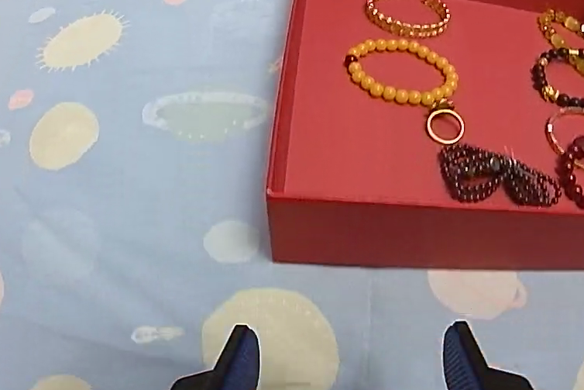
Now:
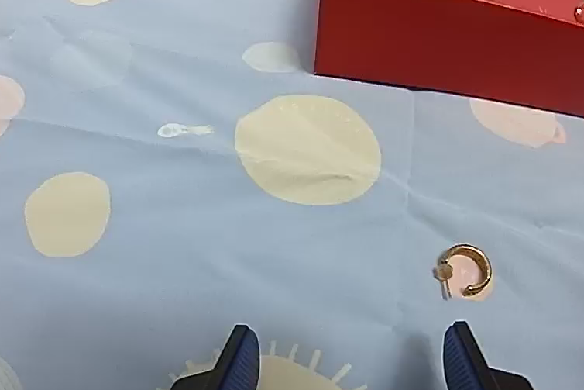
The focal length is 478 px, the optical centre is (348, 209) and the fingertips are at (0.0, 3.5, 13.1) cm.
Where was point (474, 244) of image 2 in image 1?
out of view
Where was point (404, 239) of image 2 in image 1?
out of view
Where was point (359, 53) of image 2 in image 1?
[313, 249]
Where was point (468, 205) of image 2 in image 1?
out of view
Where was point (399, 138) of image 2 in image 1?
[356, 329]
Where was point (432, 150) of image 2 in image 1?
[389, 338]
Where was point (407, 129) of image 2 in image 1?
[364, 317]
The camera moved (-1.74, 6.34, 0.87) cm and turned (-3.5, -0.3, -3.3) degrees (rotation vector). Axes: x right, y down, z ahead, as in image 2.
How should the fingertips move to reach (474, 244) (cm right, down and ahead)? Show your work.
Match in image 1: out of view, so can't triangulate
Depth ≈ 15.8 cm
Right of the camera = (x − centre x) × depth / focal length = (474 − 348) × 15.8 / 478 = 4.2 cm
Down from the camera = (y − centre y) × depth / focal length = (244 − 209) × 15.8 / 478 = 1.2 cm
Offset = (right, down, depth) − fingertips = (4.2, 1.2, 15.8) − (0.0, 3.5, 13.1) = (4.2, -2.3, 2.7) cm
If I closed now, would that point be between the fingertips? no
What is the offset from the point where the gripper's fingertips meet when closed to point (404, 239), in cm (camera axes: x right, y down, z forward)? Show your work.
Match in image 1: out of view, so can't triangulate
Depth ≈ 15.6 cm
Right of the camera = (x − centre x) × depth / focal length = (404 − 348) × 15.6 / 478 = 1.8 cm
Down from the camera = (y − centre y) × depth / focal length = (239 − 209) × 15.6 / 478 = 1.0 cm
Offset = (right, down, depth) − fingertips = (1.8, 1.0, 15.6) − (0.0, 3.5, 13.1) = (1.8, -2.5, 2.5) cm
If I closed now, would that point be between the fingertips? no
